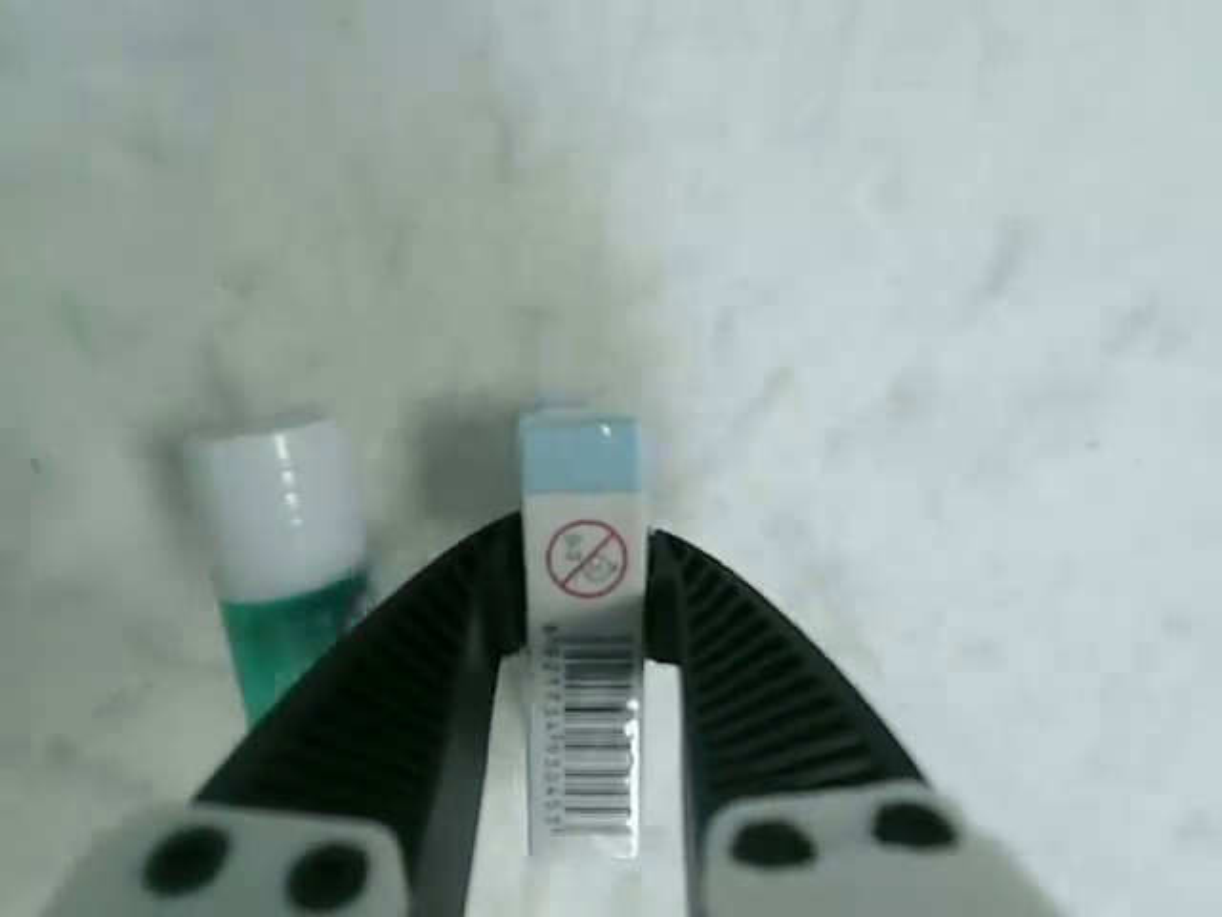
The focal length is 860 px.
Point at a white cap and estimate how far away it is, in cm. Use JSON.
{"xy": [289, 554], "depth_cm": 14.2}
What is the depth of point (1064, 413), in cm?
17.0
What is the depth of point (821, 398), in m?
0.165
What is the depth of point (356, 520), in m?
0.152
